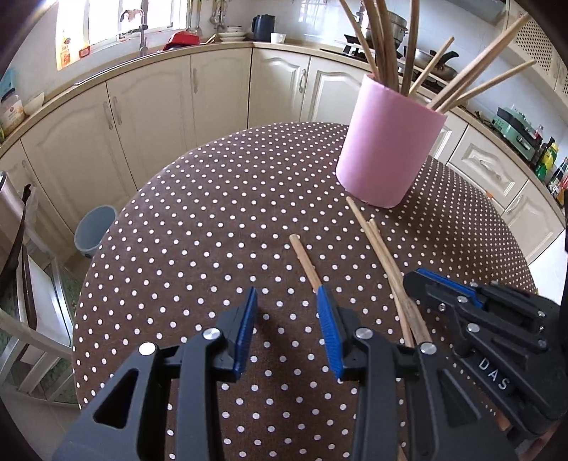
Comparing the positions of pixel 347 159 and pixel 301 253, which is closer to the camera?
pixel 301 253

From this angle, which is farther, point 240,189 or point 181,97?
point 181,97

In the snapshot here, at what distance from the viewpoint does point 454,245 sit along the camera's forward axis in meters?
0.184

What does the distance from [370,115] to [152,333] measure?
218 mm

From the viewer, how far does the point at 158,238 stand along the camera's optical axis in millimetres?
144

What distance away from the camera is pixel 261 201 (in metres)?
0.179

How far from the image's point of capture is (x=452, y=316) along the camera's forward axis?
3.46 inches

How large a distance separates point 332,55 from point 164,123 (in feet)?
2.925

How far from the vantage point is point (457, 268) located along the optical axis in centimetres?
16.5

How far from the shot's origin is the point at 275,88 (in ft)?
3.512

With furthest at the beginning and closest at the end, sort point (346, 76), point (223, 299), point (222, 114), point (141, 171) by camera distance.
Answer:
point (222, 114) → point (141, 171) → point (346, 76) → point (223, 299)

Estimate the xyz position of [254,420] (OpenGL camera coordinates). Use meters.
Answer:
(-0.017, -0.098, -0.085)

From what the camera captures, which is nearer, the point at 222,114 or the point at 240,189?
the point at 240,189

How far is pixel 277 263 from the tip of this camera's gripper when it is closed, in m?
0.024

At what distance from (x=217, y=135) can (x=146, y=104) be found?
56.1 cm

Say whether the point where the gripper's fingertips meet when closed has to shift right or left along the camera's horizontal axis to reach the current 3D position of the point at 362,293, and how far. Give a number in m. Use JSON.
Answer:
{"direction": "right", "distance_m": 0.054}

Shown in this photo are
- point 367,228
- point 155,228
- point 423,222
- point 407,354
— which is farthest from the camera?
point 423,222

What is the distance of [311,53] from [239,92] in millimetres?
525

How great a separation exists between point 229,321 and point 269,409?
0.060 meters

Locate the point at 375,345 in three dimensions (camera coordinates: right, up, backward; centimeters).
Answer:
(3.3, -4.0, -6.9)

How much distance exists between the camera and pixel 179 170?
194 mm

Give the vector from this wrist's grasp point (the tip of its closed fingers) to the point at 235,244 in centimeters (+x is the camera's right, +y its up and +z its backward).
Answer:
(-3.5, 3.0, -2.1)

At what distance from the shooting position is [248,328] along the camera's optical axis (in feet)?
0.293

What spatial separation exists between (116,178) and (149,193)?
96.6cm

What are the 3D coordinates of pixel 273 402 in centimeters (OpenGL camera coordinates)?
(-0.6, -9.0, -9.3)

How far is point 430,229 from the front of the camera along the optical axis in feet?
0.626

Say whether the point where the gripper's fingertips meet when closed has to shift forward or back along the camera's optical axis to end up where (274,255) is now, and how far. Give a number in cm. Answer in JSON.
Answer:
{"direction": "forward", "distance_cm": 2.0}
